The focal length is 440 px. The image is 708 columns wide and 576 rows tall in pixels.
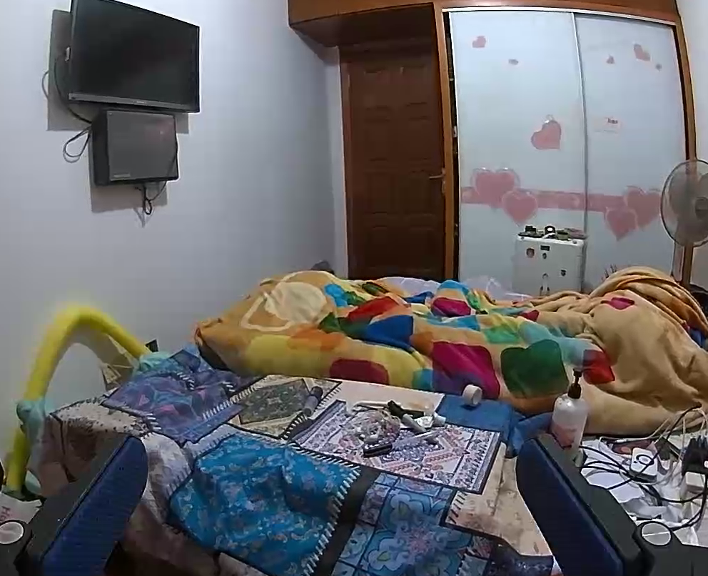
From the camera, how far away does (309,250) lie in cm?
312.0

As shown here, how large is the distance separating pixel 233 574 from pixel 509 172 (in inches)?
94.98

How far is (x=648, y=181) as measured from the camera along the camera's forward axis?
6.891ft

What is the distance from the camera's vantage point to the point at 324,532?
55.7cm

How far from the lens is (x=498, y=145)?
2.379m

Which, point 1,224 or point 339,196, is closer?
point 1,224

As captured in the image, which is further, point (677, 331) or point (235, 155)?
point (235, 155)

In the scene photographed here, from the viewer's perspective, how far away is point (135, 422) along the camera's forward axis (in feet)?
2.205

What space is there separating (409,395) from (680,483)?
1.897 ft

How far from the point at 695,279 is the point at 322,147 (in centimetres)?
272.3

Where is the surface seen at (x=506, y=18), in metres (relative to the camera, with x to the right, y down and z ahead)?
(0.926, -1.619, 2.166)

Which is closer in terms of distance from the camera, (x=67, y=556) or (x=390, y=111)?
(x=67, y=556)

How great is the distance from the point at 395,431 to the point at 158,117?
152.7 centimetres

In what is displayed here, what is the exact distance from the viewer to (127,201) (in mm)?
1560

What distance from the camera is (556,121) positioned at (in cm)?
222.6

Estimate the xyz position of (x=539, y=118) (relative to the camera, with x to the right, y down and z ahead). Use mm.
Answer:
(1080, -989, 2258)

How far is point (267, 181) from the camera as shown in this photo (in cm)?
254.8

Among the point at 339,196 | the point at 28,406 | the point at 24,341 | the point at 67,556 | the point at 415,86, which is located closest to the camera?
the point at 67,556

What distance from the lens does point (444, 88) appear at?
2.401 meters

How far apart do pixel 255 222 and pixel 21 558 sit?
2.492 m

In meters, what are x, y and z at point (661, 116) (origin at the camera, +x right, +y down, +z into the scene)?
(1.810, -1.030, 1.982)

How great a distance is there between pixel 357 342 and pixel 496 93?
6.516 ft

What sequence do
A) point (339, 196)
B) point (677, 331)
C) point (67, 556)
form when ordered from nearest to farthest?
point (67, 556) → point (677, 331) → point (339, 196)
